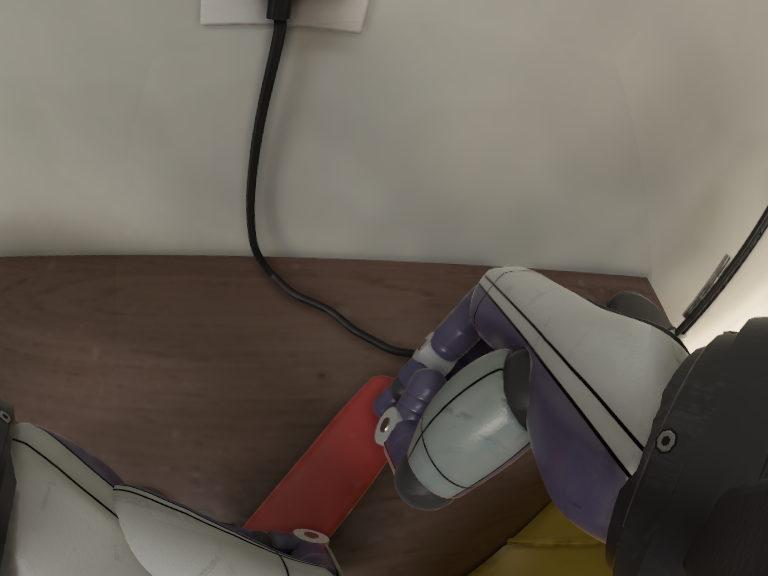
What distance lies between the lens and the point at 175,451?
6.52 inches

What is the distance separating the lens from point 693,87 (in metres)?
0.16

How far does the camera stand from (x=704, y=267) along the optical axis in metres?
0.43

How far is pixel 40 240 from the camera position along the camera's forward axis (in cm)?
19.2

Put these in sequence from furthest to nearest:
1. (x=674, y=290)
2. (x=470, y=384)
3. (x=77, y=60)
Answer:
1. (x=674, y=290)
2. (x=77, y=60)
3. (x=470, y=384)

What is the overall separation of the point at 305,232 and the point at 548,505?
0.28m

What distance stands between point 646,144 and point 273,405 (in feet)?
1.16

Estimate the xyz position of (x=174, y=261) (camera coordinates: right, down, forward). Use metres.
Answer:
(-0.170, -0.022, 0.241)

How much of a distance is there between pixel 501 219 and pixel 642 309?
23.2 centimetres

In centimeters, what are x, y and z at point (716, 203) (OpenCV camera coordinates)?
(43.0, -10.9, 28.1)

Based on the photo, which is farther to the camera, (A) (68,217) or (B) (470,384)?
(A) (68,217)

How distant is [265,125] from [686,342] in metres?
1.52

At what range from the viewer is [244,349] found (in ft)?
0.71

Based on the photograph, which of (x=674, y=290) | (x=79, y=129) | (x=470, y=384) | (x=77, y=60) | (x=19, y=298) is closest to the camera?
(x=470, y=384)

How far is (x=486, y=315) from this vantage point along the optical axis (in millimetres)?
107

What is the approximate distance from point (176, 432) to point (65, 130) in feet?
0.68

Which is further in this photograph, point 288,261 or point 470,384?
point 288,261

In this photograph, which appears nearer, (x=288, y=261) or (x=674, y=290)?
(x=288, y=261)

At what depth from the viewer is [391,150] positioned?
0.20 metres

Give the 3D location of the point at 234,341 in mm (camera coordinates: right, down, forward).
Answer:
(-104, 37, 219)

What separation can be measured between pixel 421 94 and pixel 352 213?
10.2 centimetres

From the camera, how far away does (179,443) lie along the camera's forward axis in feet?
0.56

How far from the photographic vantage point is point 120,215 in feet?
0.66
